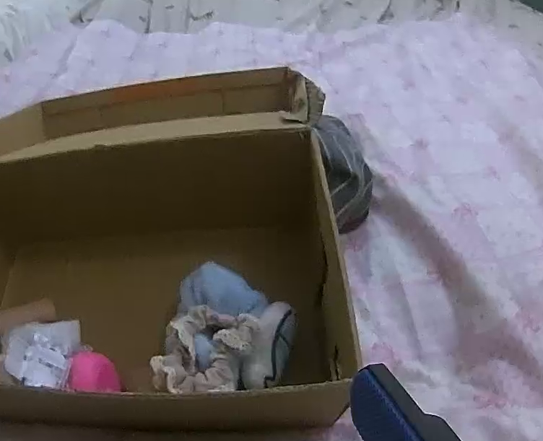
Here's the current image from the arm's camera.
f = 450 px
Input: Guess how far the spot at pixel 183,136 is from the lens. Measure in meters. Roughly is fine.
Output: 0.31 m
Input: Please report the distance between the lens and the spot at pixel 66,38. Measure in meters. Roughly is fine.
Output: 0.81 m
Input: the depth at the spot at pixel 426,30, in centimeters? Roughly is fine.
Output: 88 cm
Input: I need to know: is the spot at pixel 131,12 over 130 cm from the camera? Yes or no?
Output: no
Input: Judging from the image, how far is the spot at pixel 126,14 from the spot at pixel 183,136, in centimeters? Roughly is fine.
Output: 82 cm
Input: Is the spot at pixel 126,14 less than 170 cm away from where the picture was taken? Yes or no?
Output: yes
